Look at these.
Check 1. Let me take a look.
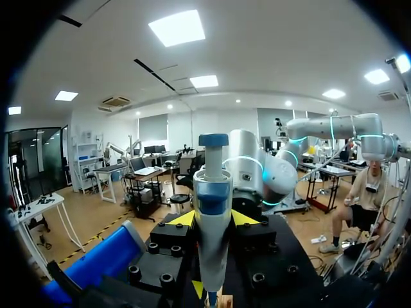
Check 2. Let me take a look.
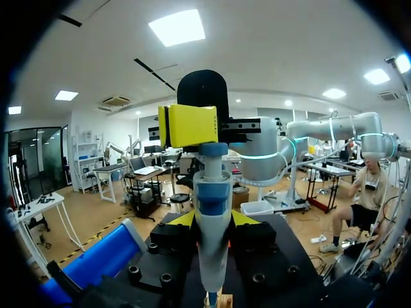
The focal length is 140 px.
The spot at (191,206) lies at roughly 7.9 ft from the camera.
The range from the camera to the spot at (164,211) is 7.3 ft.
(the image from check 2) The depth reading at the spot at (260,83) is 9.3 ft.
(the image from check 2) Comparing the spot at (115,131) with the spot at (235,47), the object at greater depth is the spot at (115,131).
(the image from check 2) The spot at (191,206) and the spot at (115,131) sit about 15.0 ft from each other.
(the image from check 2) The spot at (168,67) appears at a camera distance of 6.5 ft.
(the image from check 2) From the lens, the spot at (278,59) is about 5.5 ft away.
